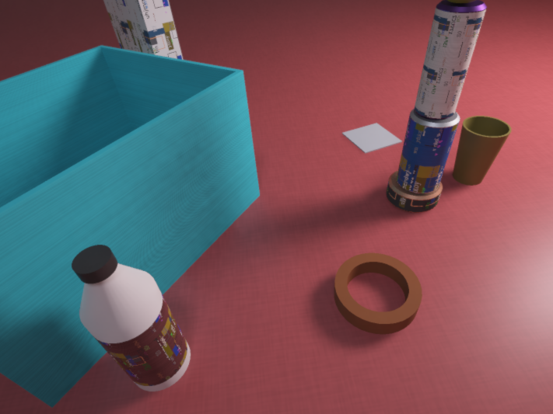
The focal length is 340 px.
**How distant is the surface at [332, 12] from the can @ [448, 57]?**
1.341 m.

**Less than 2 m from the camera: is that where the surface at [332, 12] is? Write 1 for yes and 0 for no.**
1

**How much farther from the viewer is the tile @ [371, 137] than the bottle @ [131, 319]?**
0.436 m.

